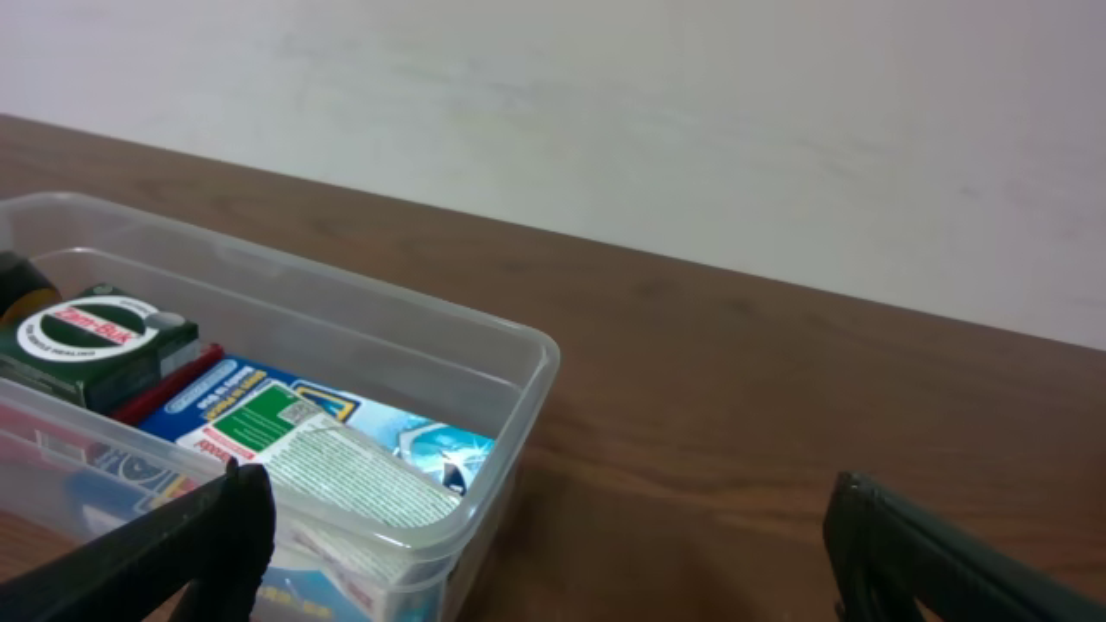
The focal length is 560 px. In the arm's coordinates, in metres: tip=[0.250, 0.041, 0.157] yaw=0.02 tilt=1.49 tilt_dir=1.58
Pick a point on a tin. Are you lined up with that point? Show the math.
Tin: at (95, 329)
Spot straight below the gripper: below the image
Gap right in the image ≈ -0.207 m
Gap up in the image ≈ 0.157 m
Image right, in the arm's axes = (cos(yaw), sin(yaw)) = (cos(0.02), sin(0.02)) = (1.000, 0.020)
Image up, in the arm's axes = (-sin(yaw), cos(yaw)) = (-0.020, 1.000)
Move = gap right * image right + gap up * image up = -0.207 * (1.000, 0.020) + 0.157 * (-0.020, 1.000) = (-0.210, 0.153) m
Target = tip + move = (0.250, 0.041) + (-0.210, 0.153) = (0.040, 0.194) m
Length of the move = sqrt((-0.210)^2 + 0.153^2) = 0.260 m
Lined up (within 0.02 m)? 0.260 >= 0.02, so no
